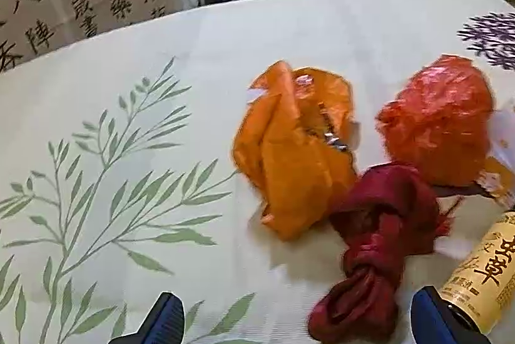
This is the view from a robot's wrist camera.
Input: If the arm reached for the image centre instead of the dark red cloth knot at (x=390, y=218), which way would it need to shift to reach the dark red cloth knot, right or left?
Output: Right
Input: Suppose I mirror this picture across its horizontal axis. Would the dark red cloth knot then appear on the right or left?
Output: Right
